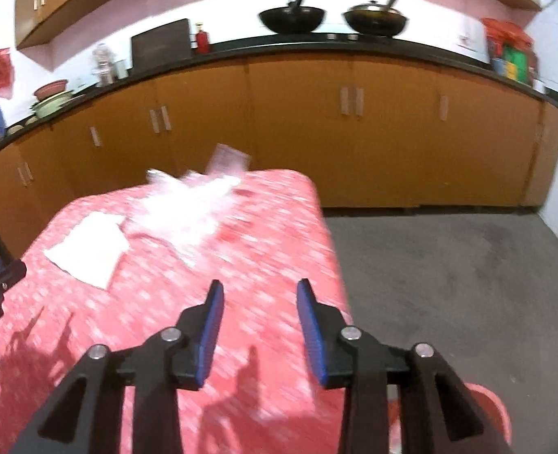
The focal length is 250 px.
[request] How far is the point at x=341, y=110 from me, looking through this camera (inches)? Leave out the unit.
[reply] 33.6
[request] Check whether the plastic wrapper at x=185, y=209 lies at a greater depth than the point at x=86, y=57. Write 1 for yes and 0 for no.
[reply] 0
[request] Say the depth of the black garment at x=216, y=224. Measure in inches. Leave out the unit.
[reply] Black garment not found.
